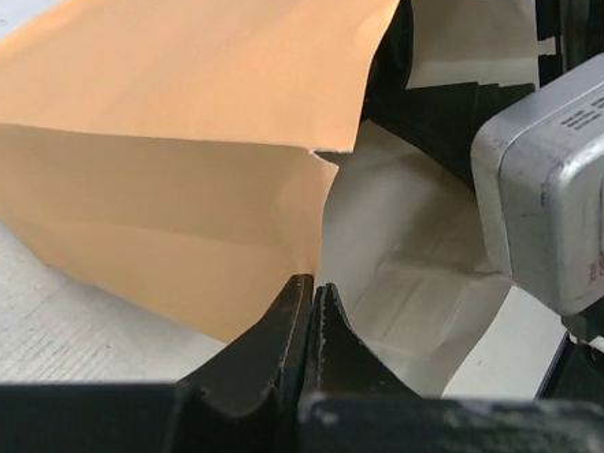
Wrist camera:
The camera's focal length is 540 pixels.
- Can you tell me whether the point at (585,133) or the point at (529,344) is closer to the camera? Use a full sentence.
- Of the point at (585,133) and the point at (529,344), the lower depth value goes to the point at (585,133).
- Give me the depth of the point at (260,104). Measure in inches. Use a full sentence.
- Looking through the camera, the point at (260,104) is about 5 in away.
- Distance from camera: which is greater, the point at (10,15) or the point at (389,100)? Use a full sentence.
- Of the point at (10,15) and the point at (389,100), the one farther from the camera is the point at (10,15).
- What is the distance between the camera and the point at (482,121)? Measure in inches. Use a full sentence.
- Measured from the camera, the point at (482,121) is 9 in away.
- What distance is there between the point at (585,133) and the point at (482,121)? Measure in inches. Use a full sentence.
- Measured in 3D, the distance from the point at (585,133) to the point at (482,121) is 6 in.
